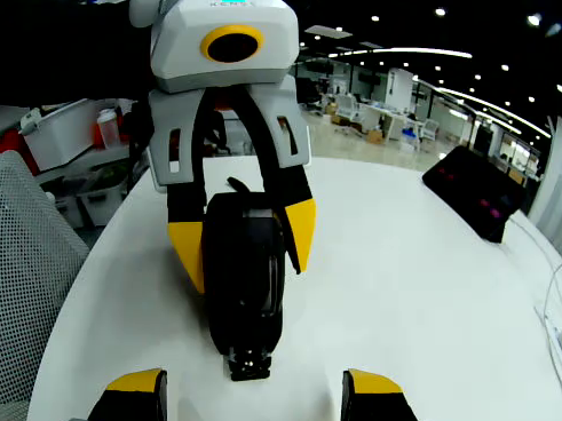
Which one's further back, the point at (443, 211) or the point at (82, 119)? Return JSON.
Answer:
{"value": "point at (82, 119)"}
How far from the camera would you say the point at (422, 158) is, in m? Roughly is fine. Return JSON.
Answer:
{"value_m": 3.3}
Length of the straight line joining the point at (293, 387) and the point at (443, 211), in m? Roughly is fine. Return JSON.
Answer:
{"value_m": 0.4}
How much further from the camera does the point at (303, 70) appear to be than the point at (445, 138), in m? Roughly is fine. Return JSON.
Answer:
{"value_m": 0.7}
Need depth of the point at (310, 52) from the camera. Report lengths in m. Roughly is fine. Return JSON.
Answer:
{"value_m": 4.6}
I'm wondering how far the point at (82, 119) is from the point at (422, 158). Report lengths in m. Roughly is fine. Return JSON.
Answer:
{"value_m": 4.0}
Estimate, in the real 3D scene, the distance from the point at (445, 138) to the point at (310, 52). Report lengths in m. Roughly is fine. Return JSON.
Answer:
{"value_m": 3.4}
